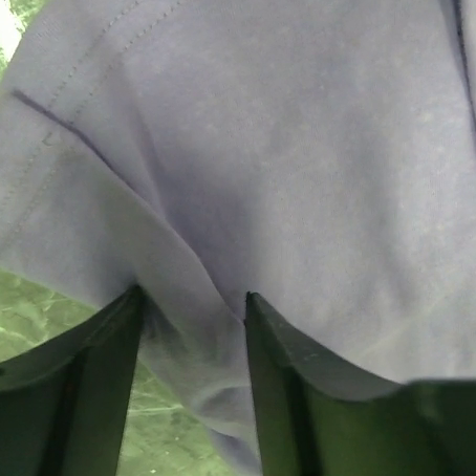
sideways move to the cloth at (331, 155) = 0.05 m to the right
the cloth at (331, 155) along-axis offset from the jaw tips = 0.03 m
